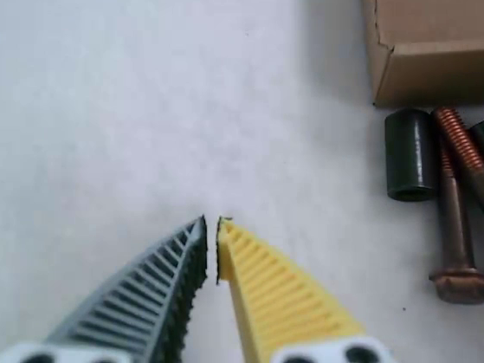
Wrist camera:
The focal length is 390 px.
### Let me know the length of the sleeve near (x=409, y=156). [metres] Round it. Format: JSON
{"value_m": 0.04}

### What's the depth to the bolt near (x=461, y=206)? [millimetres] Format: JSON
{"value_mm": 163}

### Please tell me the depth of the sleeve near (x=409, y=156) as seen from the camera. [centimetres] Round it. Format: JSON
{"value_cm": 17}

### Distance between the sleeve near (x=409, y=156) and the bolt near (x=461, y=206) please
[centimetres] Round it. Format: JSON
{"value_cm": 3}

